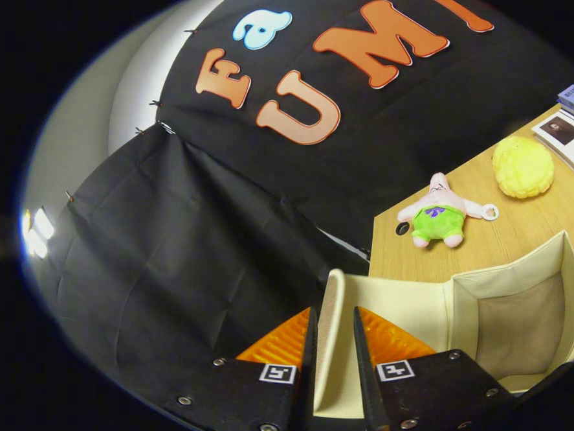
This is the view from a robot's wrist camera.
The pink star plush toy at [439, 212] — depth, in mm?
381 mm
